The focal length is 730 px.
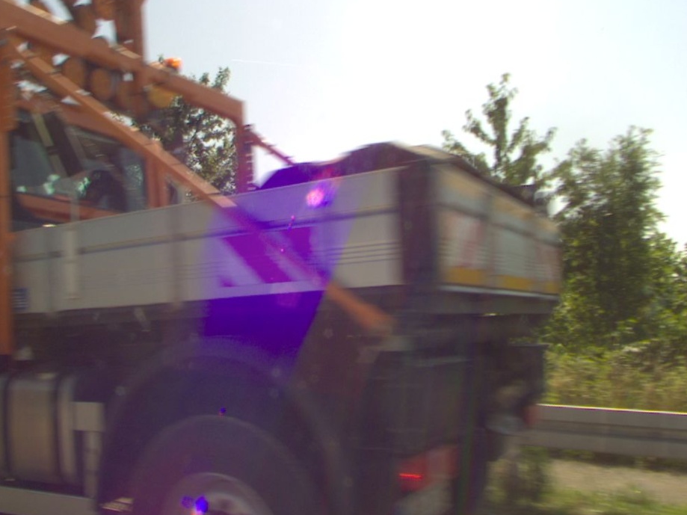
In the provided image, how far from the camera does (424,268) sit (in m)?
2.62

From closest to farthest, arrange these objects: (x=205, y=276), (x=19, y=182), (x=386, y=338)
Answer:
1. (x=386, y=338)
2. (x=205, y=276)
3. (x=19, y=182)

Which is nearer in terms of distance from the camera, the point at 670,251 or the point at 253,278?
the point at 253,278

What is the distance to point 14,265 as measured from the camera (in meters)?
3.50

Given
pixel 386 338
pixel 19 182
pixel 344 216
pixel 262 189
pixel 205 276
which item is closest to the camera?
pixel 386 338

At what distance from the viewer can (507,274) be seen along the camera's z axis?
3.13 metres

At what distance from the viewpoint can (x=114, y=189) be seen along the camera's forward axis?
17.0 ft

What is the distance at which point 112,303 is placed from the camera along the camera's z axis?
3.23 meters

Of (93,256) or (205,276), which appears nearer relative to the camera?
(205,276)

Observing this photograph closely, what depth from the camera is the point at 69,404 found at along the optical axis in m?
3.28

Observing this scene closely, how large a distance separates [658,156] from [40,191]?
36.3 ft

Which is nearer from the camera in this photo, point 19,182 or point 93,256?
point 93,256

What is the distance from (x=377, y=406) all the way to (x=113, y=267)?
1.32 metres

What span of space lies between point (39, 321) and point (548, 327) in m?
2.83

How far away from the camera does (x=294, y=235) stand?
8.86ft

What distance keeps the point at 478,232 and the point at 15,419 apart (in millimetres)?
2315

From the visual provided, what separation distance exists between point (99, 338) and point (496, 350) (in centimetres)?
213

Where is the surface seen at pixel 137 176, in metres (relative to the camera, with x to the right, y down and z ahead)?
(-1.45, -0.55, 5.06)

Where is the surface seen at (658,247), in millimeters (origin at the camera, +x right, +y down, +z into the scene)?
(5963, -148, 15004)

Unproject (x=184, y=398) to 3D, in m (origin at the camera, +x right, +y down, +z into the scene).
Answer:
(-0.73, 0.62, 3.27)

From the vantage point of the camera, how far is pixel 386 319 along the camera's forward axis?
2616mm

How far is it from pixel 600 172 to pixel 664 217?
1445 millimetres

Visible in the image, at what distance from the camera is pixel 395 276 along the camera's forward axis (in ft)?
8.62
